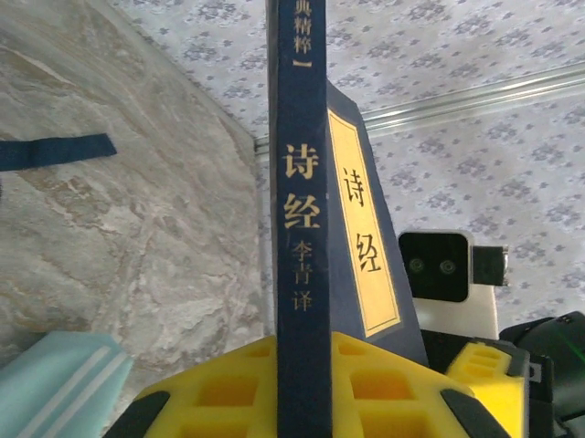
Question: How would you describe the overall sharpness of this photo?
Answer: The photo is somewhat soft and grainy, though the large characters are still readable.

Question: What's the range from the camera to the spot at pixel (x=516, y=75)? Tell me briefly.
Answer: Depth: 650 millimeters.

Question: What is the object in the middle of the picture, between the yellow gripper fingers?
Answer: It is a dark blue book with Chinese characters on its spine and cover.

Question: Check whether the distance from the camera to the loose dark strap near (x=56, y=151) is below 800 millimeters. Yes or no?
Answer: yes

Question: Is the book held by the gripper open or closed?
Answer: Closed

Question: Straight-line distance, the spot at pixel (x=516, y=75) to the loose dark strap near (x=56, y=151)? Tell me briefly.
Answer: My estimate is 736 millimeters.

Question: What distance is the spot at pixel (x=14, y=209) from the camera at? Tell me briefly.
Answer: It's 283 millimeters away.

